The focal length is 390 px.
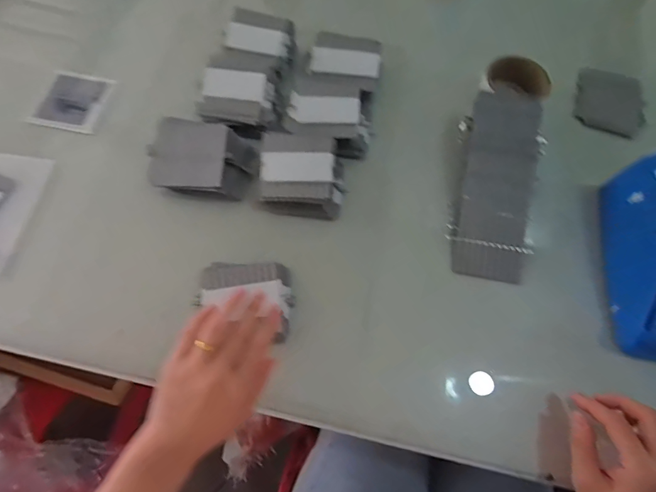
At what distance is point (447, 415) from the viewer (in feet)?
1.50

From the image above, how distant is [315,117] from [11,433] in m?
0.69

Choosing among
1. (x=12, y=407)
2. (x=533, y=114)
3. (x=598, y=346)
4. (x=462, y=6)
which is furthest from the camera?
(x=462, y=6)

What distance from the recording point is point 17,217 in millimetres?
466

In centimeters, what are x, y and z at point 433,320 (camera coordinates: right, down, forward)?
(12.9, 9.2, 47.6)

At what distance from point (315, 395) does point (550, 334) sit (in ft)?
0.90

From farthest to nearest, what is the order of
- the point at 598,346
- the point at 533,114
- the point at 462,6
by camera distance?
1. the point at 462,6
2. the point at 533,114
3. the point at 598,346

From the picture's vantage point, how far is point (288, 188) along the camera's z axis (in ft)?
1.49

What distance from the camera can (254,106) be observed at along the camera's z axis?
0.50m

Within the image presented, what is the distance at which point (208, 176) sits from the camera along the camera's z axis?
457 millimetres

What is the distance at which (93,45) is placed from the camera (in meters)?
0.78

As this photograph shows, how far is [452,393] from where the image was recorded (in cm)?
46.3

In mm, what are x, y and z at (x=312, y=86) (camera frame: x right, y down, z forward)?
(-20, -209, 510)

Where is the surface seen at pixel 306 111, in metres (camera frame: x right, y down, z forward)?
(-0.028, -0.172, 0.497)

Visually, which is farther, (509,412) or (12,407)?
(12,407)

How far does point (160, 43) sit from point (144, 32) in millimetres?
34

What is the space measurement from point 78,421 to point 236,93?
84.1 centimetres

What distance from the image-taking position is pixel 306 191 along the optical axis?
0.45m

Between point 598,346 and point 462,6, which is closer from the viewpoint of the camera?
point 598,346

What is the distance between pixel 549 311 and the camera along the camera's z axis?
0.45m

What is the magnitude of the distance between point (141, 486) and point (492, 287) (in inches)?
15.38

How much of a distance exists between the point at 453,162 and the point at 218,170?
276mm

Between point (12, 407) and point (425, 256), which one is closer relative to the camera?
point (425, 256)
